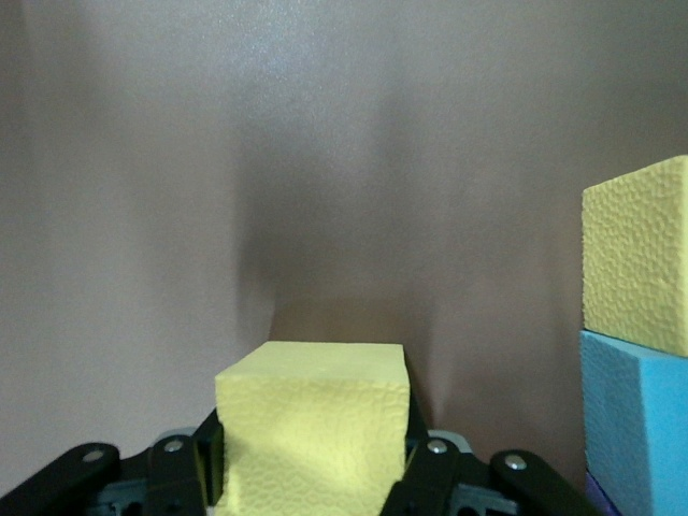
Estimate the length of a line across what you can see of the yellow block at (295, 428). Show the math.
Actual span ≈ 5.4 cm
Opposite edges: (223, 428), (407, 429)
Span in pixels = √((407 - 223)² + (429 - 428)²) = 184 px
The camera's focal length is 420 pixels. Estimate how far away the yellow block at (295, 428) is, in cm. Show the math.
Depth = focal length · actual span / span in pixels = 420 · 5.4 / 184 = 12.3 cm
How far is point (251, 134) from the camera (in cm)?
18.6
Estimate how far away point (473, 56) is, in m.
0.18
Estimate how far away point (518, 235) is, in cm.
17.9
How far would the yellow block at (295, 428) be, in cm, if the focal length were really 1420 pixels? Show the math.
Depth = focal length · actual span / span in pixels = 1420 · 5.4 / 184 = 41.7 cm
